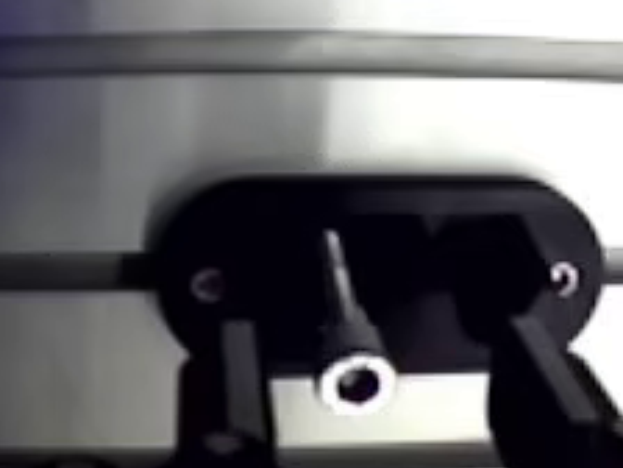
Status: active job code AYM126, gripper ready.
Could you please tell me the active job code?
The active job code is AYM126.

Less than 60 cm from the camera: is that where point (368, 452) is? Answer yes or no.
yes

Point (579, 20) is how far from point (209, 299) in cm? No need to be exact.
They're about 11 cm apart.

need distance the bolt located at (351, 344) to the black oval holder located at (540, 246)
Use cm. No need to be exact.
They're about 6 cm apart.

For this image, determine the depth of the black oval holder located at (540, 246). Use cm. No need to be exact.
Somewhere near 24 cm.

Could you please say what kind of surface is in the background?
A pale surface with grey horizontal strips

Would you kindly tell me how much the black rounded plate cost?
Sorry, the photo can't show its price.

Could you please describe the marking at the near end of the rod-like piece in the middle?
A bright ring around a dark centre

